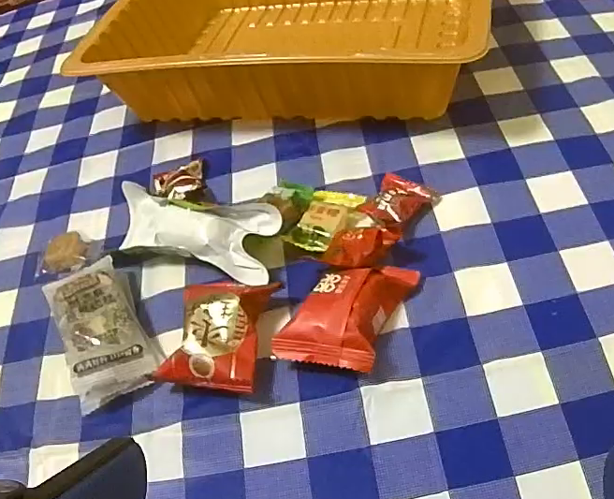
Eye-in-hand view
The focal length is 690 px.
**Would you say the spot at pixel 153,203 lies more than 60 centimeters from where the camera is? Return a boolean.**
false

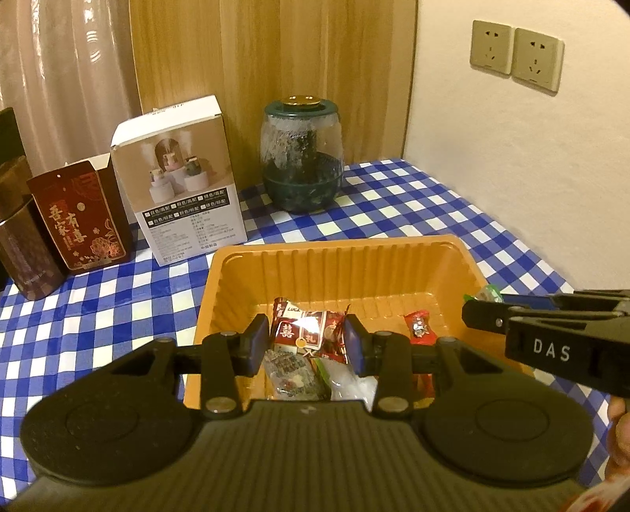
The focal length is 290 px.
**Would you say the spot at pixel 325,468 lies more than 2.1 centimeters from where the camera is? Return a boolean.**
true

